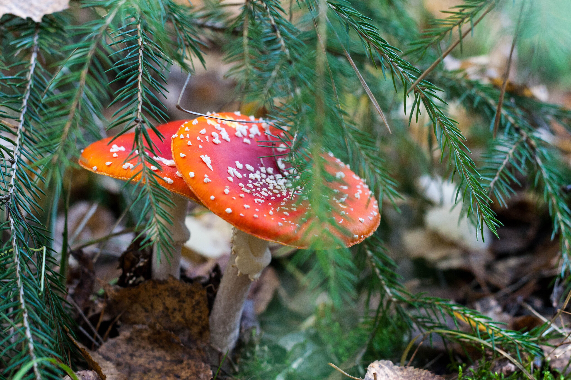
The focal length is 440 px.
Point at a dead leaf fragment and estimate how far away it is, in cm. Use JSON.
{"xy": [164, 308], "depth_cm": 27.2}
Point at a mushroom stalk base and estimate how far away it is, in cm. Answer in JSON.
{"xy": [236, 289], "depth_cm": 26.9}
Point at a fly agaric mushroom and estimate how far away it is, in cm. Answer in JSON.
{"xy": [259, 204], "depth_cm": 20.7}
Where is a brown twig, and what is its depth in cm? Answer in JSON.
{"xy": [450, 49], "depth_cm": 22.4}
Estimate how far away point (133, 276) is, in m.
0.295
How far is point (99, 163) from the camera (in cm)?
23.2
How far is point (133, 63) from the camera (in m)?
0.190
